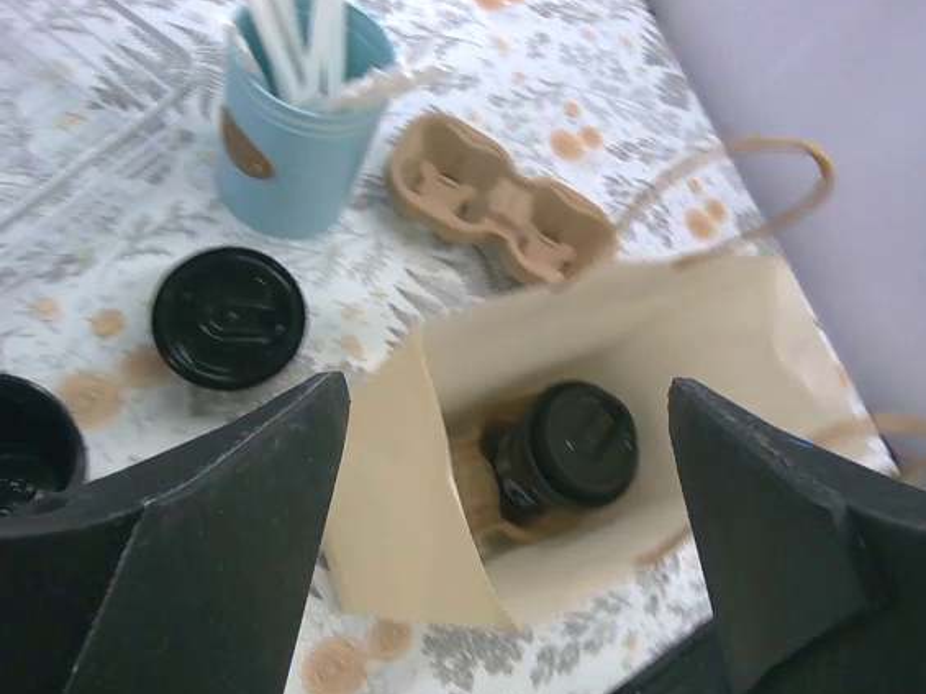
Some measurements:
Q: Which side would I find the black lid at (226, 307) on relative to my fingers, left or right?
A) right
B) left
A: B) left
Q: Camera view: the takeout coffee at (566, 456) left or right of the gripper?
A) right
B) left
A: A) right
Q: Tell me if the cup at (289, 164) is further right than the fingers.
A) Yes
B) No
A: B) No
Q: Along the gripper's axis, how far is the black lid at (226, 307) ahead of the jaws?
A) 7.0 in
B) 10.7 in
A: A) 7.0 in
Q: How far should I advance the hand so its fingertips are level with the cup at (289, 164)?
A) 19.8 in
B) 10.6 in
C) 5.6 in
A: B) 10.6 in
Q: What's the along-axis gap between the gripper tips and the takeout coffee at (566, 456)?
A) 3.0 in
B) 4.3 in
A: B) 4.3 in
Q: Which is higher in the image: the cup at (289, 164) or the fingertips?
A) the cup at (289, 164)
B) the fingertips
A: A) the cup at (289, 164)
